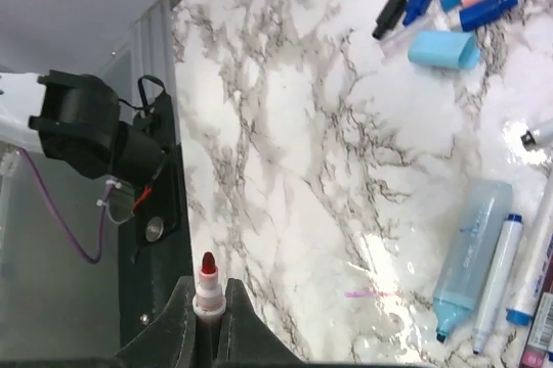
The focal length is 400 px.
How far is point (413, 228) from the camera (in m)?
0.277
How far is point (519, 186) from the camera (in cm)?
24.1
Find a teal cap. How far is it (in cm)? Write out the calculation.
Pixel: (444, 49)
Endpoints: (443, 67), (445, 32)
Apparent size = √((445 - 443)² + (67 - 32)²) = 35 px
Actual size ≈ 2.4 cm
Depth = focal length · actual size / apparent size = 400 · 2.4 / 35 = 27.4 cm
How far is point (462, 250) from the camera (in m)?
0.242
